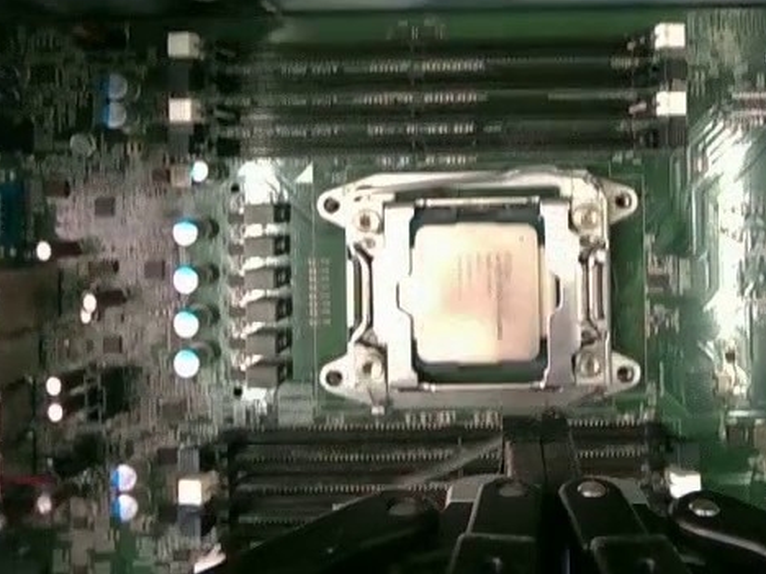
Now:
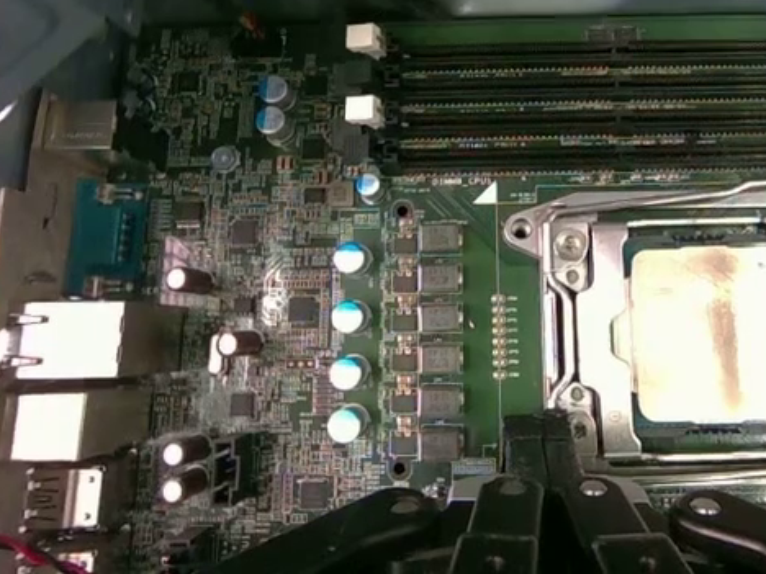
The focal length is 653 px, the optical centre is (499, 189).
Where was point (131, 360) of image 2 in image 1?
[12, 318]
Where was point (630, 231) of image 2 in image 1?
[417, 209]
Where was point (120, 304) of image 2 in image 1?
out of view
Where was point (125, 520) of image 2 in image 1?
[28, 429]
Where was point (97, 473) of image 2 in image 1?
out of view
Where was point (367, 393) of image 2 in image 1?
[211, 335]
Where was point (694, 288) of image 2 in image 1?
[468, 256]
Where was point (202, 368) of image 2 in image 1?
[78, 316]
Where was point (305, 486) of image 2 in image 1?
[165, 404]
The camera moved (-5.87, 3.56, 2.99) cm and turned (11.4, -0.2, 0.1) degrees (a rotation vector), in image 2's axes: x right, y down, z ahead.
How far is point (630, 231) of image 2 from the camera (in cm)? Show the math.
In image 1: (417, 209)
Lens distortion: small
Without the rotation = (417, 209) rotated by (-11.4, 0.2, -0.1) degrees = (417, 342)
Disparity in x = 417 - 630 = -213 px
Pixels from centre = 417 - 499 = -82 px
Depth = (focal length × move right - pixels from centre × move ahead) / disparity = (653 × (-5.87) - (-82) × 2.99) / (-213) = (-3833.11 - (-245.18)) / (-213) = -3587.93 / (-213) = 16.8 cm
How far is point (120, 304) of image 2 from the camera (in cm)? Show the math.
In image 1: out of view, so can't triangulate
Estimated depth ≈ 14.3 cm
